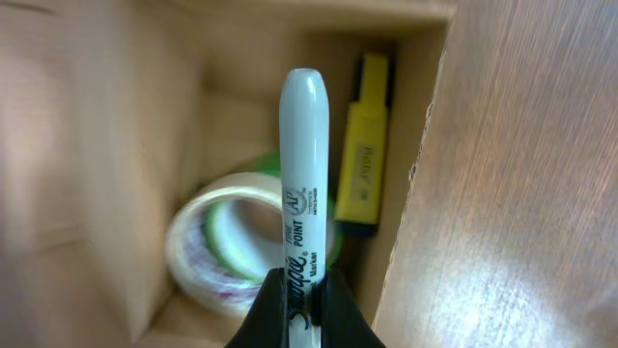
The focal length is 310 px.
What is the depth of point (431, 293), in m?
0.280
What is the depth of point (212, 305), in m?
0.213
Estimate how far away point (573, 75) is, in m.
0.213
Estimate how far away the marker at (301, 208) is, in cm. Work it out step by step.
Actual size ≈ 1.1 cm
Endpoints: (283, 208), (325, 208)
Size in pixels = 325 - 283 = 42 px
Distance from the camera = focal length · actual size / size in pixels = 310 · 1.1 / 42 = 8.1 cm
